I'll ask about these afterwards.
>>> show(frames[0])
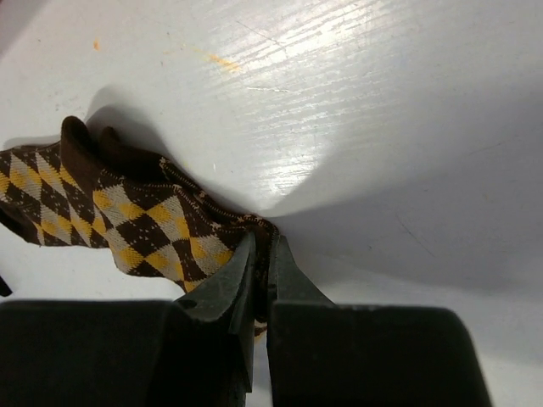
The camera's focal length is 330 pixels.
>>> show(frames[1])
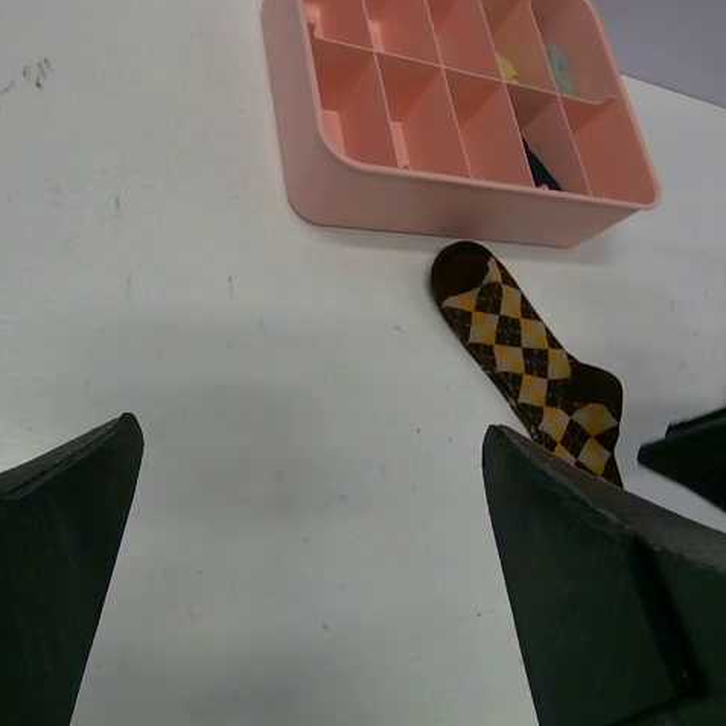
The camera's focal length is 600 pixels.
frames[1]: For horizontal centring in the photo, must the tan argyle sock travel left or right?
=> left
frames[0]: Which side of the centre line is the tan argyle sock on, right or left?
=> left
